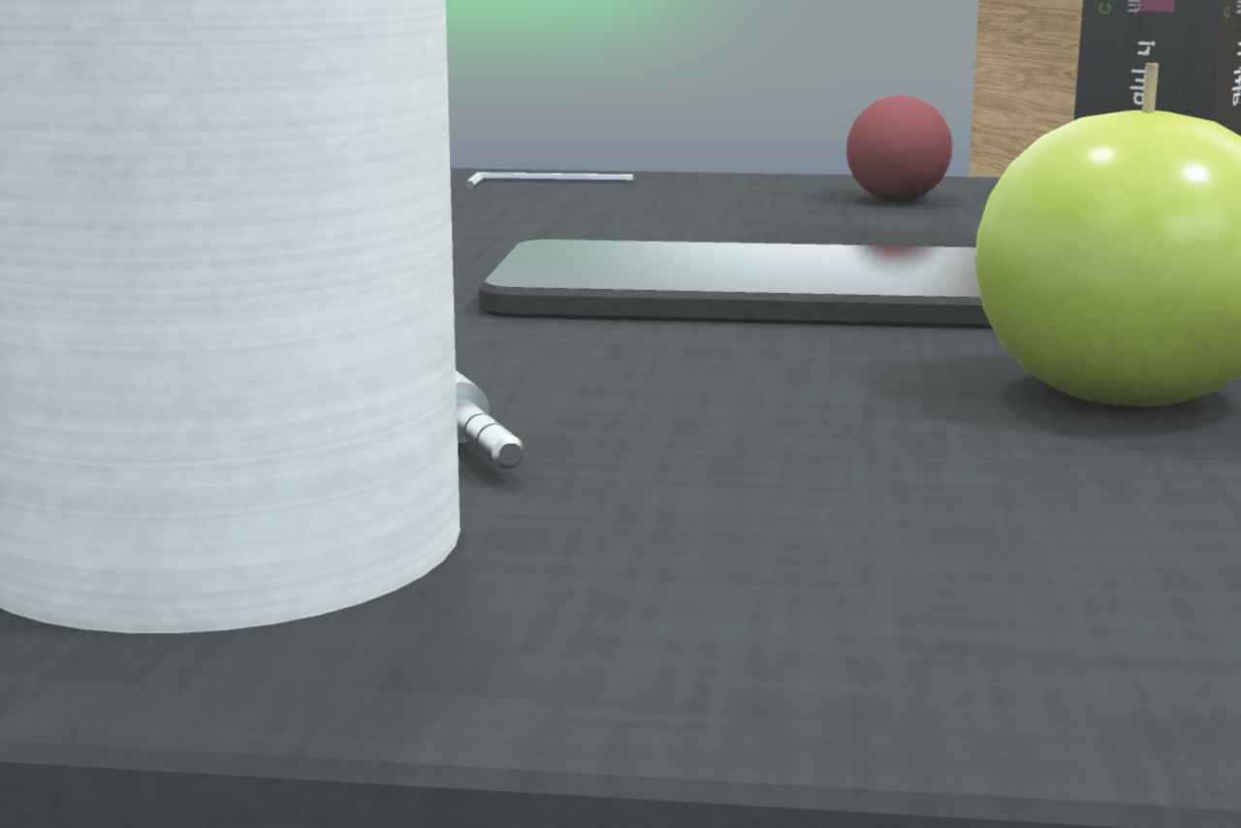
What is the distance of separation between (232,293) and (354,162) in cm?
2.6

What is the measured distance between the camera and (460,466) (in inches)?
12.71

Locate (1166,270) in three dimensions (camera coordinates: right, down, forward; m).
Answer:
(0.107, -0.028, 0.330)

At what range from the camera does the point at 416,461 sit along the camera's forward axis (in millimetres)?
262

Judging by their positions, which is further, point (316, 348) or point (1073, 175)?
point (1073, 175)

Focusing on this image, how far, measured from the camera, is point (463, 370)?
39.3cm

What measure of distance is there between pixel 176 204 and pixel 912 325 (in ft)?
0.815

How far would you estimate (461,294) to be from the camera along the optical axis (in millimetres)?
476

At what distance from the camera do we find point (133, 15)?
0.222 meters

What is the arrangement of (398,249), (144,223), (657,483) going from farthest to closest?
1. (657,483)
2. (398,249)
3. (144,223)

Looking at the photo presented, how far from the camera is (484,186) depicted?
67.7cm

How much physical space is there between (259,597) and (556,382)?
0.145 m

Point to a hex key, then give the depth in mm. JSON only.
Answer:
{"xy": [548, 177], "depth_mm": 688}

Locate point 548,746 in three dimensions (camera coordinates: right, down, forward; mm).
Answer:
(-9, 42, 212)

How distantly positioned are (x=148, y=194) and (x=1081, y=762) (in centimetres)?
14.3

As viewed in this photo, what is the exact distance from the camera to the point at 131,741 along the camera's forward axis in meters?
0.213

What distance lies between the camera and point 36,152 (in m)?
0.228

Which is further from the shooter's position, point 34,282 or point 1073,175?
point 1073,175

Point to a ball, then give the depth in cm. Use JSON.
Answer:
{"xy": [899, 148], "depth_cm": 61.7}
